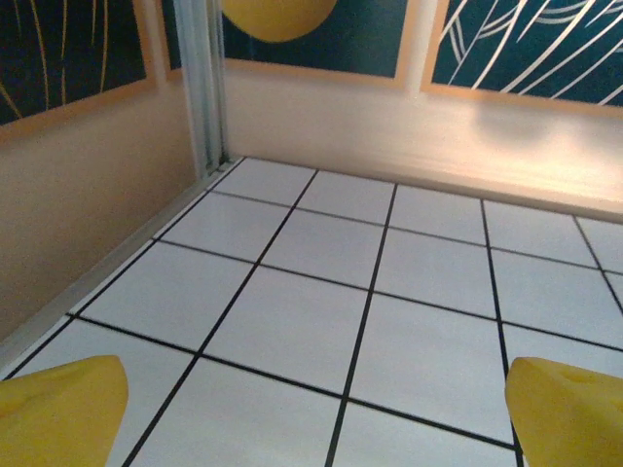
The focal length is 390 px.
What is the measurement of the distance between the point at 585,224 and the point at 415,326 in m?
0.271

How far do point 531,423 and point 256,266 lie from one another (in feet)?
0.873

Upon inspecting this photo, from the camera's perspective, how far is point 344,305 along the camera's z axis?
0.982 ft

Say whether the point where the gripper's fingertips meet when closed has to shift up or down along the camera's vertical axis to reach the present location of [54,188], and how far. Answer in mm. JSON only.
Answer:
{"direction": "up", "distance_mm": 74}

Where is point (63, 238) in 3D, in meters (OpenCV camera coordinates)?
(-0.213, 0.003, 0.330)

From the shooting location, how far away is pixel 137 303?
29.0 cm

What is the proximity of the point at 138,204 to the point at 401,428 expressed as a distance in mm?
339

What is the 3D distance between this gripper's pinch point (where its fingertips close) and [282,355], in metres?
0.171

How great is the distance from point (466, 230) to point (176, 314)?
0.291 m

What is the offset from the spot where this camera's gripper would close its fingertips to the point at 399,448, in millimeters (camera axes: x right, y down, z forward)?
(48, 83, 118)

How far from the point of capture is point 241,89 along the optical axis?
1.639 feet

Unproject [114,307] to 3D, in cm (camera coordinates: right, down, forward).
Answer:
(-14.5, 5.4, 28.4)

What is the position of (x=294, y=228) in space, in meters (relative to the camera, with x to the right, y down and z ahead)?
(-0.015, -0.008, 0.382)

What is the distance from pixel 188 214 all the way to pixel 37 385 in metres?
0.330

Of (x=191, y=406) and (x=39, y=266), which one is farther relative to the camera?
(x=39, y=266)

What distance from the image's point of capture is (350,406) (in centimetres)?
23.0

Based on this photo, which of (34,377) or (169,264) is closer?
(34,377)

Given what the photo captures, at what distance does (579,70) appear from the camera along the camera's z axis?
390 mm

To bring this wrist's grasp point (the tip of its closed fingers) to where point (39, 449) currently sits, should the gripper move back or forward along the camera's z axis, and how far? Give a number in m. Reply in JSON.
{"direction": "back", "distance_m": 0.028}

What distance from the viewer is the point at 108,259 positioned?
332 millimetres

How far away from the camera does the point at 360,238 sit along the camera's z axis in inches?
14.72

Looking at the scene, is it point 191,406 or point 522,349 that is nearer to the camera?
point 191,406

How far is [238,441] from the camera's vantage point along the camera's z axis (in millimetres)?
210

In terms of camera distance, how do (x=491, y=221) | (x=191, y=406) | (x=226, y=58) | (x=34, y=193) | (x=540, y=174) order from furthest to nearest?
(x=226, y=58) → (x=540, y=174) → (x=491, y=221) → (x=34, y=193) → (x=191, y=406)

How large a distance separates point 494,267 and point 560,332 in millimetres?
78

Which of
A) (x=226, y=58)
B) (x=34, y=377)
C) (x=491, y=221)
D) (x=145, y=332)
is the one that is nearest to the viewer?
(x=34, y=377)

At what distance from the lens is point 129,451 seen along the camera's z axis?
202 millimetres
